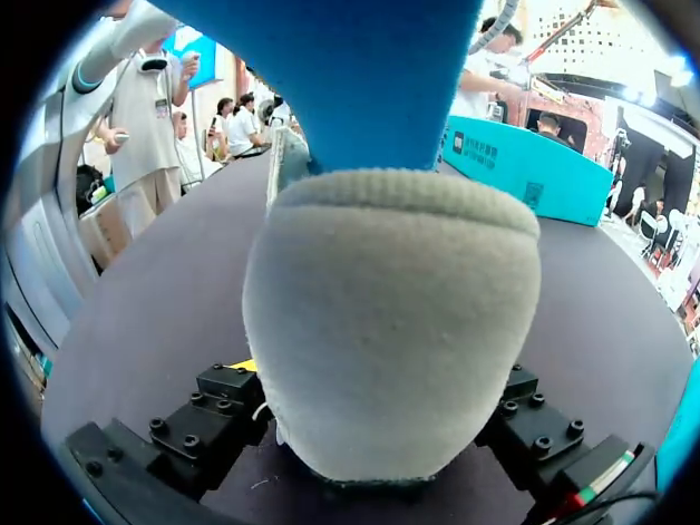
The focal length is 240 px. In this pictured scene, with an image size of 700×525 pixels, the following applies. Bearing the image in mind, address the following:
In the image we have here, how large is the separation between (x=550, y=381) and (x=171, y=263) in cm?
38.0

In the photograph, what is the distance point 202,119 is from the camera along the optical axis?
2516 millimetres

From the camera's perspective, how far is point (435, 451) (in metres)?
0.04

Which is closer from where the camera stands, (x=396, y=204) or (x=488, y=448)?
(x=396, y=204)

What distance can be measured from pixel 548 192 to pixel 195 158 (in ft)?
6.42

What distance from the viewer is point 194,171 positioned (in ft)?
4.39

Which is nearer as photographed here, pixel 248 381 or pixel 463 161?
pixel 248 381

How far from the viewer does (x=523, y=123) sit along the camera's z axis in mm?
3920

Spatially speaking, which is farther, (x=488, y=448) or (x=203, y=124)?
(x=203, y=124)

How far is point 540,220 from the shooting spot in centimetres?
29.9

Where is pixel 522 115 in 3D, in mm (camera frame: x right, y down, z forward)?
(4215, -3805, 3826)

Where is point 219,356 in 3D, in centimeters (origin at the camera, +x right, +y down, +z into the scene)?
(-9.1, 6.2, 13.3)

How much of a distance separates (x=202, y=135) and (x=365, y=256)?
2900mm

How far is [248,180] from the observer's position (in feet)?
1.49

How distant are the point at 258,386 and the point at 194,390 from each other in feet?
0.28

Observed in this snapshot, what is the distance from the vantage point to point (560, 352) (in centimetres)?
11.5

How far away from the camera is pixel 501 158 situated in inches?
12.29

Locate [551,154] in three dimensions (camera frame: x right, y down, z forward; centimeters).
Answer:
(30.9, -17.5, 23.5)

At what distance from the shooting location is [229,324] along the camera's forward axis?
0.511 ft

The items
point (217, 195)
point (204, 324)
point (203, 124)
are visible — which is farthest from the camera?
point (203, 124)

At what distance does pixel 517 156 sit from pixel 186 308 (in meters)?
0.46

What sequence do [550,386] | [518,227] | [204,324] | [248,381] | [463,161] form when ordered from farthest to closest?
[463,161] → [204,324] → [550,386] → [248,381] → [518,227]

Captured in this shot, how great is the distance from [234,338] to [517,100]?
6.92 m
